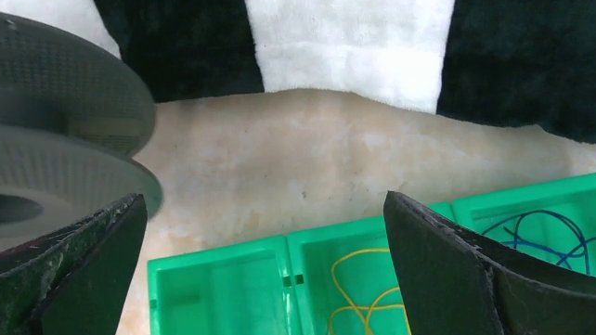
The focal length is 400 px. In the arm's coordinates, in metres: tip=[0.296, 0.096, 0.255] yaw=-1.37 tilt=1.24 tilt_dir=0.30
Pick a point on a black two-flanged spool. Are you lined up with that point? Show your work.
Black two-flanged spool: at (19, 110)
Spot straight below the gripper: (335, 249)
Gap right in the image: about -0.155 m
Gap up in the image: about 0.065 m
Image right, in the arm's axes = (cos(yaw), sin(yaw)) = (cos(-1.37), sin(-1.37)) = (0.199, -0.980)
Image up, in the arm's axes = (-sin(yaw), cos(yaw)) = (0.980, 0.199)
Move = gap right * image right + gap up * image up = -0.155 * (0.199, -0.980) + 0.065 * (0.980, 0.199) = (0.033, 0.165) m
Goal = tip + move = (0.296, 0.096) + (0.033, 0.165) = (0.329, 0.261) m
Distance to move = sqrt(0.033^2 + 0.165^2) = 0.168 m
Lined up (within 0.02 m)? 0.168 >= 0.02, so no
